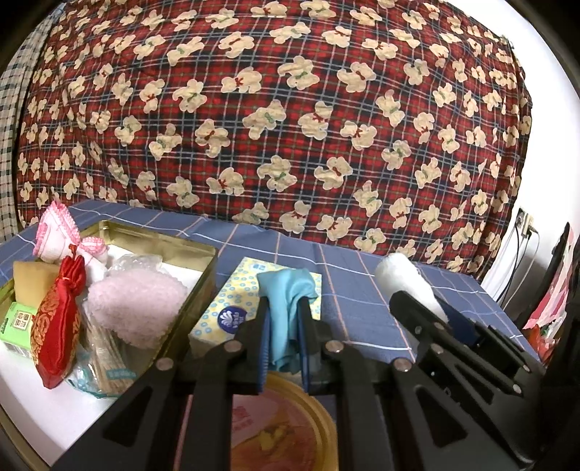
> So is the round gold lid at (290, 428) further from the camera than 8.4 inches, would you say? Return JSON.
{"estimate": false}
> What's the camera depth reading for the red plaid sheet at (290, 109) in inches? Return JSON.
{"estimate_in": 13.5}
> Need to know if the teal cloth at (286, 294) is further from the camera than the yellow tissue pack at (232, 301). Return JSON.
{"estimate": false}
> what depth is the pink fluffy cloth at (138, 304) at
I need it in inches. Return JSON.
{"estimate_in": 4.8}
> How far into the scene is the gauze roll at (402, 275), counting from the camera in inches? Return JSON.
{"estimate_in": 5.7}
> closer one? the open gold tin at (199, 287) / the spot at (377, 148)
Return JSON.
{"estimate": "open gold tin at (199, 287)"}
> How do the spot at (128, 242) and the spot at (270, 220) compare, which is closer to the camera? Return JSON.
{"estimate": "spot at (128, 242)"}
